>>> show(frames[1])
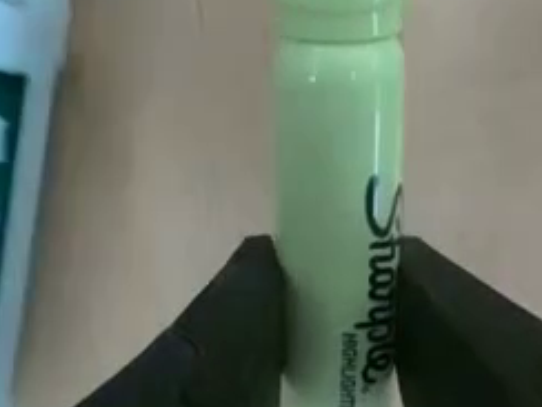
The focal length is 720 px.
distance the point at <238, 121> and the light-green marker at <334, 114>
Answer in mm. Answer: Taking depth into account, the point at <238, 121> and the light-green marker at <334, 114> are 44 millimeters apart.
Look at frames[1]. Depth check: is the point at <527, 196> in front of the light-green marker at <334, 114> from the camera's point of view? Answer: no
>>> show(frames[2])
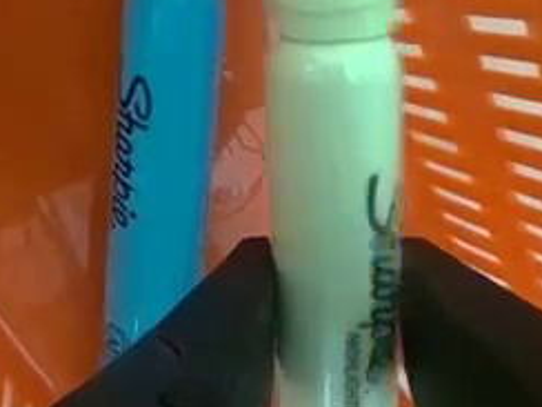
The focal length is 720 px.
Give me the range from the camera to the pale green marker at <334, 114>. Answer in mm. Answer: In this image, the depth of the pale green marker at <334, 114> is roughly 85 millimeters.
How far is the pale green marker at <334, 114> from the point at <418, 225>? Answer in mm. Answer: The 3D distance between the pale green marker at <334, 114> and the point at <418, 225> comes to 85 millimeters.
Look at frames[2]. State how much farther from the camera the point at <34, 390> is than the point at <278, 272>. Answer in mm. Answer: Depth-wise, the point at <34, 390> exceeds the point at <278, 272> by 48 millimeters.
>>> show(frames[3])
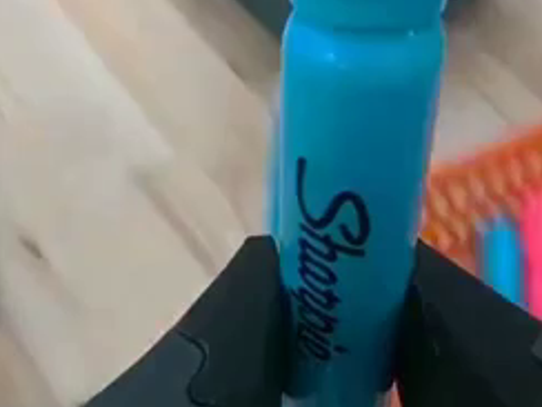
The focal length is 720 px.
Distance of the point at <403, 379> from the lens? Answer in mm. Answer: Along the camera's viewing axis, the point at <403, 379> is 94 millimeters out.
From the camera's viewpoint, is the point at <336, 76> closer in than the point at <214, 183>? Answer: yes
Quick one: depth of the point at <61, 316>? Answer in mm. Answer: From where the picture was taken, the point at <61, 316> is about 299 millimeters away.
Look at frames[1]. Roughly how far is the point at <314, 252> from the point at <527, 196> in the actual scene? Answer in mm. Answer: In the real scene, the point at <314, 252> and the point at <527, 196> are separated by 57 millimeters, point to point.
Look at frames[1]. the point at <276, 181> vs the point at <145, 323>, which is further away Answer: Looking at the point at <276, 181> and the point at <145, 323>, the one further back is the point at <145, 323>.
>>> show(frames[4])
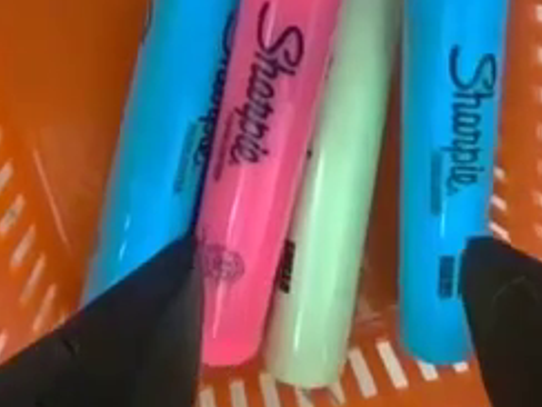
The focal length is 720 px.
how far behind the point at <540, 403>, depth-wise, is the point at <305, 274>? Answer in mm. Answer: The front-to-back separation from the point at <540, 403> back to the point at <305, 274> is 59 millimeters.
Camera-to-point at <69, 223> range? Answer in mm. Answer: From where the picture was taken, the point at <69, 223> is about 155 millimeters away.
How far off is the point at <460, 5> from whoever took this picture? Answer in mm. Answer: In camera coordinates, the point at <460, 5> has a depth of 112 millimeters.
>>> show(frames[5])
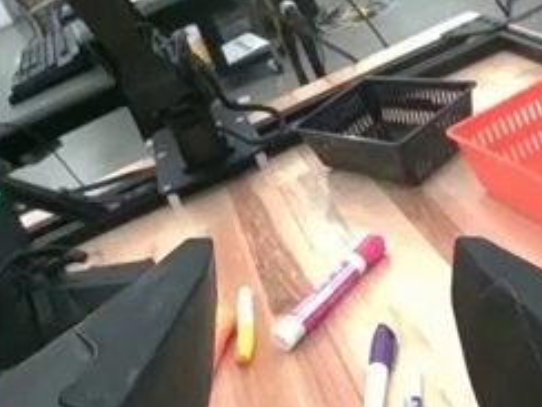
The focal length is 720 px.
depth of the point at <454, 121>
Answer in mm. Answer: The point at <454, 121> sits 638 millimeters from the camera.
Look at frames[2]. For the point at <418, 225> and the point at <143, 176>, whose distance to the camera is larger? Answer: Depth comparison of the point at <418, 225> and the point at <143, 176>: the farther is the point at <418, 225>.
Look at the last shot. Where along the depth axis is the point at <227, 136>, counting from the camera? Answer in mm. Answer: The camera sees the point at <227, 136> at a depth of 832 millimeters.
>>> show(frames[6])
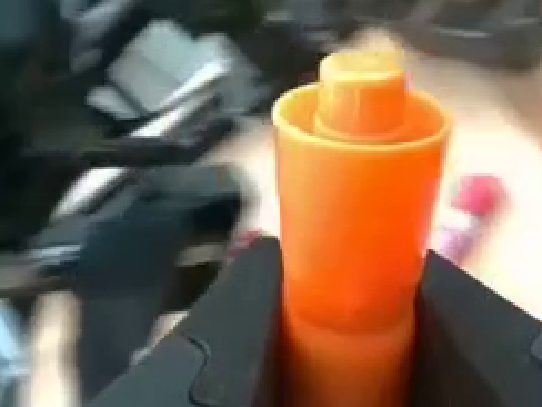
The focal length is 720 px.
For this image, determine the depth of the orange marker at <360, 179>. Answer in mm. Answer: The photo places the orange marker at <360, 179> at a depth of 74 millimeters.
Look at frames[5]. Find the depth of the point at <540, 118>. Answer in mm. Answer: Looking through the camera, the point at <540, 118> is about 597 millimeters away.
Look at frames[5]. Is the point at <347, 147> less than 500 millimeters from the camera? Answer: no
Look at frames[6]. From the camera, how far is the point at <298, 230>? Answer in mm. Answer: The point at <298, 230> sits 81 millimeters from the camera.
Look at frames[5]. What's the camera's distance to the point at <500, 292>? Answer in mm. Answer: The z-distance from the camera to the point at <500, 292> is 90 millimeters.
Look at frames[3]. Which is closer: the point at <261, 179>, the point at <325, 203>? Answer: Between the point at <261, 179> and the point at <325, 203>, the lens is nearest to the point at <325, 203>.
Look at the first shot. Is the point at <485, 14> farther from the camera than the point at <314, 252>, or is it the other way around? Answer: Ranking the point at <485, 14> and the point at <314, 252> by depth, the farther comes out as the point at <485, 14>.
